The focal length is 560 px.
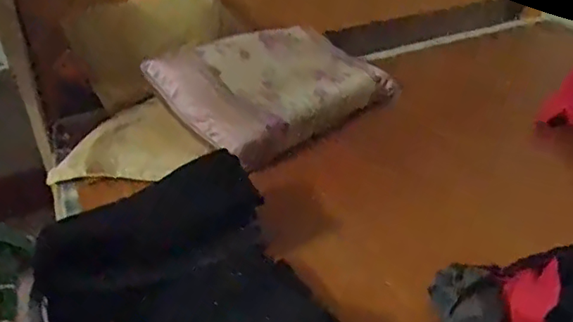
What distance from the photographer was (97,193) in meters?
1.27

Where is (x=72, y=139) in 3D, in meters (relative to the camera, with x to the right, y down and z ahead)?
(-0.606, -0.061, 1.587)

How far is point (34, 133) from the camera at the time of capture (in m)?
1.50

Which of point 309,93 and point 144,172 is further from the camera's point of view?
point 309,93

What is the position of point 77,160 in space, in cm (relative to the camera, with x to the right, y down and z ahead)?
(-50.6, -0.1, 135.7)

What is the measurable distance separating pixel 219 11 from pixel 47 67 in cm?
50.2

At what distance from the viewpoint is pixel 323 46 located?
1637mm

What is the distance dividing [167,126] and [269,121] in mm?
242

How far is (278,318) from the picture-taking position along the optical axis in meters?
0.78

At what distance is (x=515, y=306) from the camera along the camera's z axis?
77.5 cm

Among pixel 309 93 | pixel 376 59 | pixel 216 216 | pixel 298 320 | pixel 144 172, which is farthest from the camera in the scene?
pixel 376 59

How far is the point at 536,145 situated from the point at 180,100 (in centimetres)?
87.3

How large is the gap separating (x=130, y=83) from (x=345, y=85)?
62.3 centimetres

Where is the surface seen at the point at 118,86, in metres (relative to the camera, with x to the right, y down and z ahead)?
(-0.484, -0.216, 1.621)

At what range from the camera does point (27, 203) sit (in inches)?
62.40

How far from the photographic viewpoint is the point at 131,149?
4.261 feet

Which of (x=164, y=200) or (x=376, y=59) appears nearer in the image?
(x=164, y=200)

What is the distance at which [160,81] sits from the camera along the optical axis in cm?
135.2

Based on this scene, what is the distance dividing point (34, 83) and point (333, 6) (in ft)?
3.31

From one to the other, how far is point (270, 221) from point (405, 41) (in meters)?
1.26

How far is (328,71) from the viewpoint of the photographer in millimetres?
1542

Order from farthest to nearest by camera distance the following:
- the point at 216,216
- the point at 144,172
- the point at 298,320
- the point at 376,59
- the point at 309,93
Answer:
the point at 376,59, the point at 309,93, the point at 144,172, the point at 216,216, the point at 298,320

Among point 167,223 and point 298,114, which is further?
point 298,114
